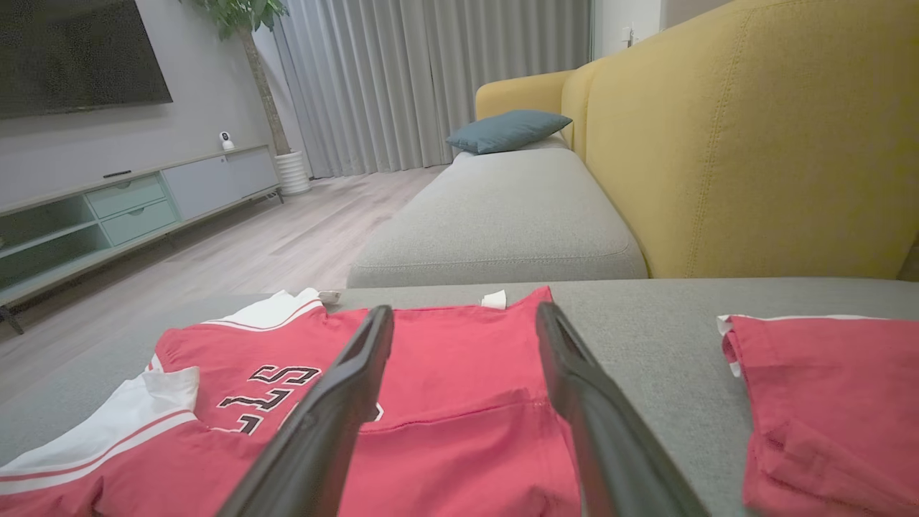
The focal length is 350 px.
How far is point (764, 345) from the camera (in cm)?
21.6
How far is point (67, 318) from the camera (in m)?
1.513
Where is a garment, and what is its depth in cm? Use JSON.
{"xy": [464, 449], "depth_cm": 21.9}
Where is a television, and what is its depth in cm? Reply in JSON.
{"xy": [77, 59], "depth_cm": 178.7}
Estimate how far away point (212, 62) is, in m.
2.743
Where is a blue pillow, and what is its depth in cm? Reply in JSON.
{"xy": [499, 133], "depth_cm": 160.4}
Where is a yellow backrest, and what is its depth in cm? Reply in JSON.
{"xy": [751, 128], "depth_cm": 41.1}
